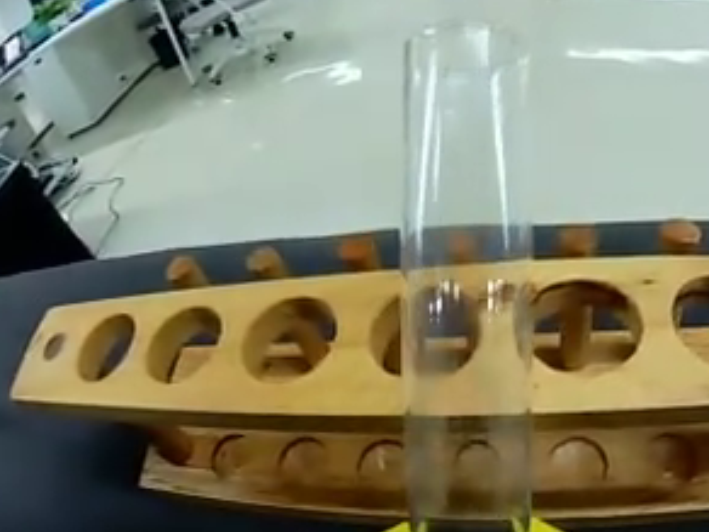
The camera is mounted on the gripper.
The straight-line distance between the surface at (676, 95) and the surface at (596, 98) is 0.32 m.
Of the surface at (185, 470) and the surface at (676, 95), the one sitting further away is the surface at (676, 95).
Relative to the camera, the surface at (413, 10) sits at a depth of 2.70 m.
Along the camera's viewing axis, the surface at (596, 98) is 1.67 m out.
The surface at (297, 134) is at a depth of 2.01 m.
